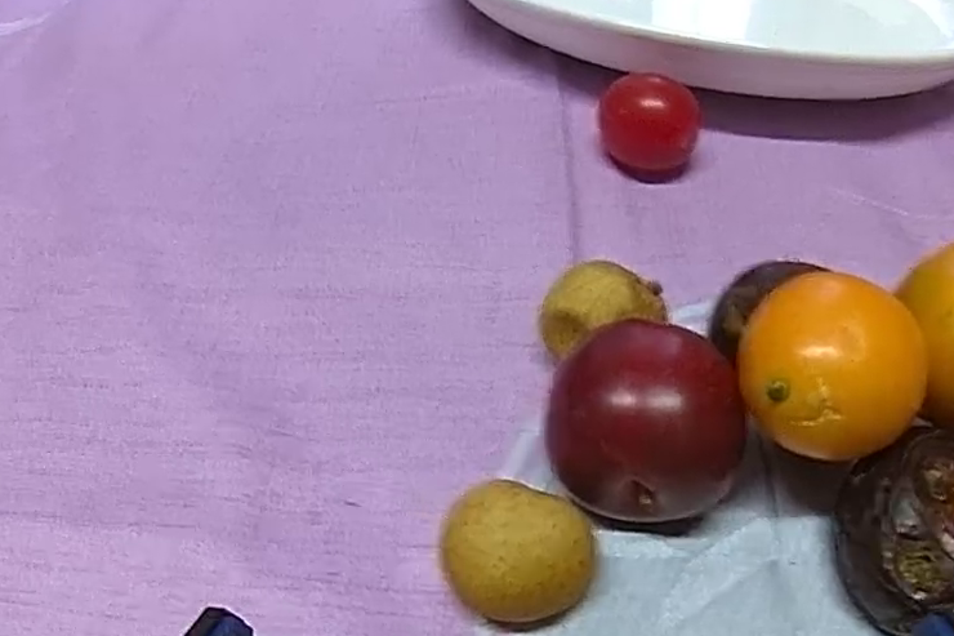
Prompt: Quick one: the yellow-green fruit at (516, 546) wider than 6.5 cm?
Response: no

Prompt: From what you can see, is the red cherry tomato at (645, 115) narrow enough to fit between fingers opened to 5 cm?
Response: yes

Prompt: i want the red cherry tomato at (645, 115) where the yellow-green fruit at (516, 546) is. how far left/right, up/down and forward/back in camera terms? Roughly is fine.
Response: 3 cm left, 11 cm down, 8 cm back

